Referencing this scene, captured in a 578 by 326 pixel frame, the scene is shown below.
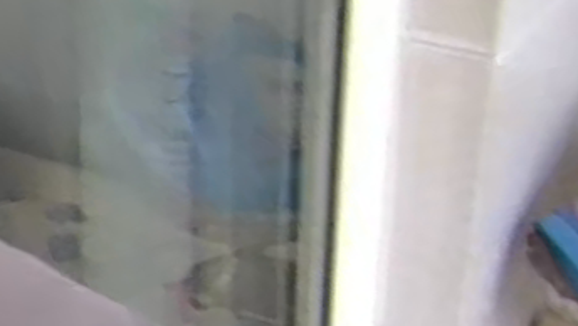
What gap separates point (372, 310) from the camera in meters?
0.999

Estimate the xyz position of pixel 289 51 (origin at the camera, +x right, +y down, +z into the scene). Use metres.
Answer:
(0.001, -0.084, 0.847)

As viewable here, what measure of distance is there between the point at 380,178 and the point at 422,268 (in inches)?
3.56

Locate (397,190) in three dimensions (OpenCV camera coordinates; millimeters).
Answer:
(90, 23, 945)

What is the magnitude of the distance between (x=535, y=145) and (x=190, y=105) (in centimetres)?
31.6

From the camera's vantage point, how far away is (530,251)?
1.077 meters

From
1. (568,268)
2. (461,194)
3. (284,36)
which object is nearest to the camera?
(284,36)

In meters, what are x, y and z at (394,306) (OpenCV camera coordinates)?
(0.092, 0.126, 0.991)

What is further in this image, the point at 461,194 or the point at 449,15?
the point at 461,194

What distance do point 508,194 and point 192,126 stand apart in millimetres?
287

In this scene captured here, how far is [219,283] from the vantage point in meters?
1.195

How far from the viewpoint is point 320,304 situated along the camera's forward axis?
87.4 cm

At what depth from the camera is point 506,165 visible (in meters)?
0.983

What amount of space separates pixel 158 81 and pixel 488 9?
1.046 ft

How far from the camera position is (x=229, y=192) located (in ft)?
3.320

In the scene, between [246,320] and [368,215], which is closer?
[368,215]

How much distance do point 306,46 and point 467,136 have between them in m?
0.170

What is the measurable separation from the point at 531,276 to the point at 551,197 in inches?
4.58

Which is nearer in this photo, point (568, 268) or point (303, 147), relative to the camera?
point (303, 147)

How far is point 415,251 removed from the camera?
96.7 centimetres

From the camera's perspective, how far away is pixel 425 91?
89.5cm

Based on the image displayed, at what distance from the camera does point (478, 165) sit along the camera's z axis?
0.928 m

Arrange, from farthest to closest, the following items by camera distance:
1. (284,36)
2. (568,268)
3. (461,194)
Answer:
(568,268) > (461,194) > (284,36)
